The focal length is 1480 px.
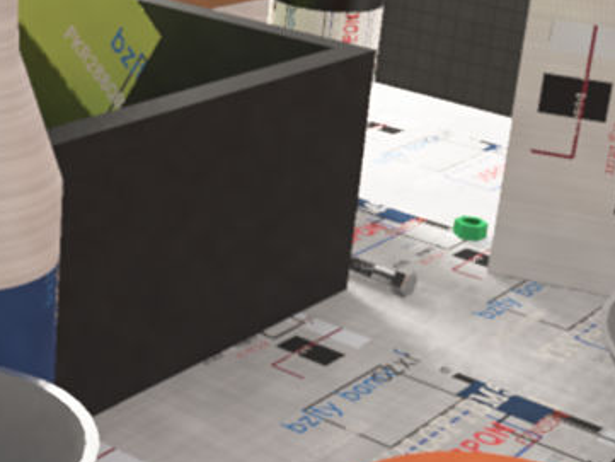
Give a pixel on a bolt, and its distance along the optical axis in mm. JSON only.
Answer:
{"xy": [385, 275], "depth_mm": 730}

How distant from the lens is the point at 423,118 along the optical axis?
3.342 feet

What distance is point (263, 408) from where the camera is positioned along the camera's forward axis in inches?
23.83

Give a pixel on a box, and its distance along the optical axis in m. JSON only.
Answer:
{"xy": [595, 87], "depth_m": 0.723}

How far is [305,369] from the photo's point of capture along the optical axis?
0.64 meters

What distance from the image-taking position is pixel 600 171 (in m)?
0.73

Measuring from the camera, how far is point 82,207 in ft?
1.77

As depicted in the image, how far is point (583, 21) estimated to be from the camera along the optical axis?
0.71 meters

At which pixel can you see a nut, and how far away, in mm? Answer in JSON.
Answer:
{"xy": [471, 227], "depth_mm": 806}
